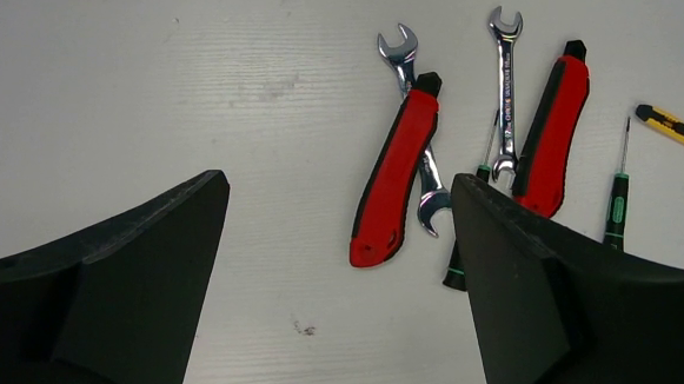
To bring the tool in line with the wrench @ (398, 52), nudge it right.
In the pointing direction, the distance still to close between the jaws and the wrench @ (398, 52) is 0.21 meters.
